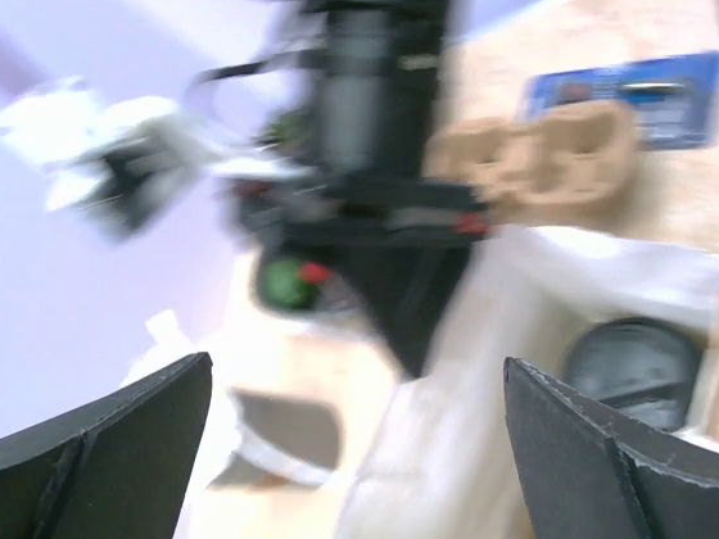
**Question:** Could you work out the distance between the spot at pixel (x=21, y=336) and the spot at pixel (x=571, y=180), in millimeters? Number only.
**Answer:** 640

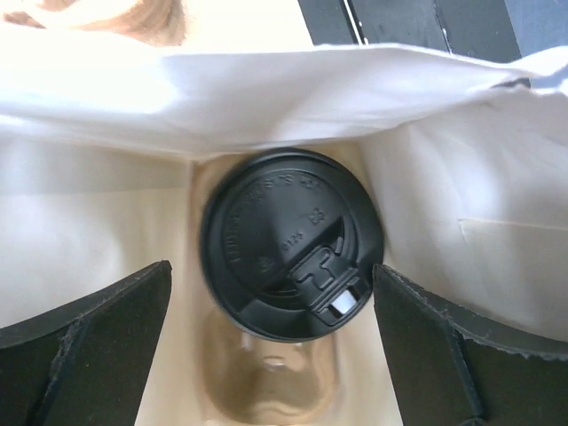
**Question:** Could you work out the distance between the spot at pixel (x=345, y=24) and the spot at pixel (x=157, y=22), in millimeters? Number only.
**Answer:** 153

